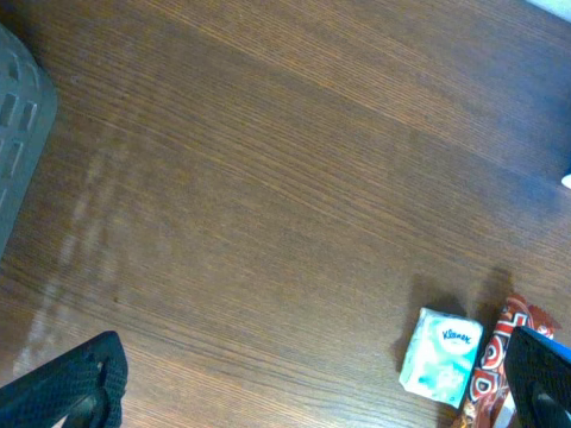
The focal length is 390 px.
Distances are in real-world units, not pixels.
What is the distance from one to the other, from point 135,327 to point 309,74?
276 mm

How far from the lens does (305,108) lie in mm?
347

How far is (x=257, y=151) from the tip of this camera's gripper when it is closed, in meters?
0.271

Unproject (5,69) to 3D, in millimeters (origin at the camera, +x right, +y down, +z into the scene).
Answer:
(-181, -94, 265)

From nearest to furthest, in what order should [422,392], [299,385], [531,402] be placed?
1. [531,402]
2. [422,392]
3. [299,385]

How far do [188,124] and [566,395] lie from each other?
0.333 meters

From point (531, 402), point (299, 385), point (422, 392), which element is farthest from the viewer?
point (299, 385)

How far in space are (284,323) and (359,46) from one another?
0.854 feet

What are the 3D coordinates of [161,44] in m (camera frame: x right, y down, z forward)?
(-0.108, -0.148, 0.347)

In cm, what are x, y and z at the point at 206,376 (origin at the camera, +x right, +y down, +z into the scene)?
(-7.1, 14.8, 35.7)

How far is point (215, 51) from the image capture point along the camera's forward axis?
1.136ft

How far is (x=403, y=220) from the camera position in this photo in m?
0.349

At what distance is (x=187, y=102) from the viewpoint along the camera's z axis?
349 mm

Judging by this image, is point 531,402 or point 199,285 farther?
point 199,285

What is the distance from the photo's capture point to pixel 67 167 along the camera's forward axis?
352 millimetres

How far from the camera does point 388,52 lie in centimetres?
34.2

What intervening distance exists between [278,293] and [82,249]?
0.177 metres

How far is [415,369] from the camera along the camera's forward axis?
0.328 meters

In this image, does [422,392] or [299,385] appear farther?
[299,385]

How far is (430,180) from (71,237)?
0.324 metres

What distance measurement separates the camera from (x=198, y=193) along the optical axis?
35.1 centimetres

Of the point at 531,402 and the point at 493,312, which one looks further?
the point at 493,312

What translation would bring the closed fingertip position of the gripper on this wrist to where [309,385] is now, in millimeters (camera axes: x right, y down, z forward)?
(15, 125, 261)

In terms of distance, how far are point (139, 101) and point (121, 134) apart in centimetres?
3.3

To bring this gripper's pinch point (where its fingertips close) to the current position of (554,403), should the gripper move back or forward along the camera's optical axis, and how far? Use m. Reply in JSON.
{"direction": "back", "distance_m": 0.023}

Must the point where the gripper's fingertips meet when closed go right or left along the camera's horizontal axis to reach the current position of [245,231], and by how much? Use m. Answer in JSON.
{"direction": "left", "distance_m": 0.042}

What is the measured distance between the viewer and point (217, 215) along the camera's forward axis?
0.352 m
